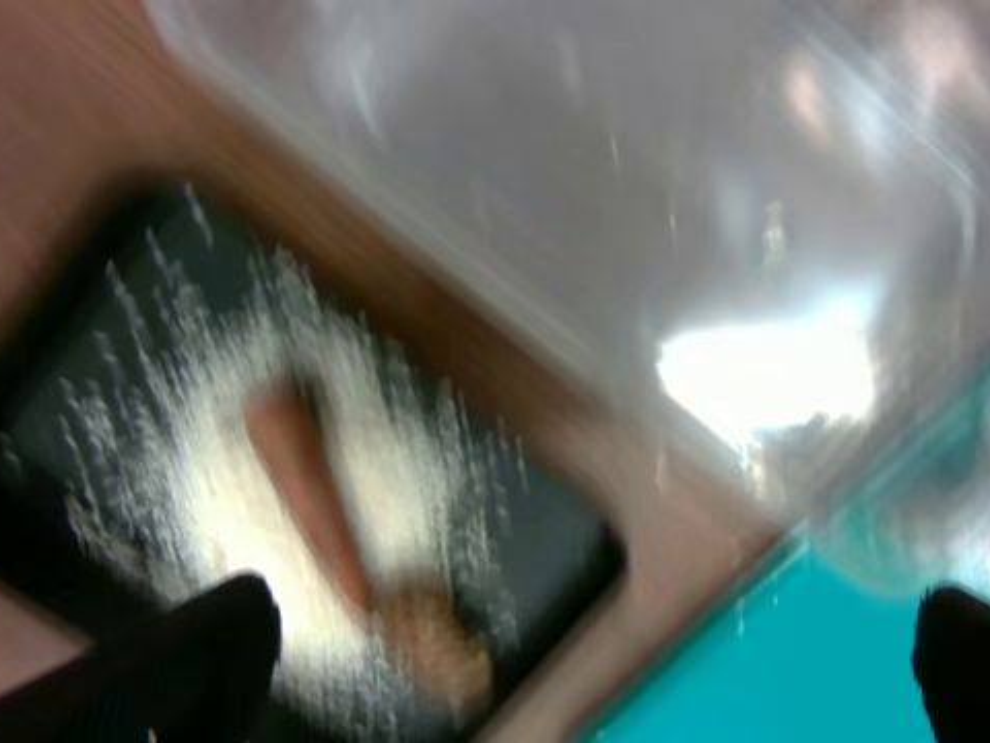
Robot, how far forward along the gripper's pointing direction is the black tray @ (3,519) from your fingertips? 6.9 inches.
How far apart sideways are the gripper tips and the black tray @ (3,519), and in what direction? Left 10.9 inches.
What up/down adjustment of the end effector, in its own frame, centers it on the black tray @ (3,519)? Down 4.9 inches.
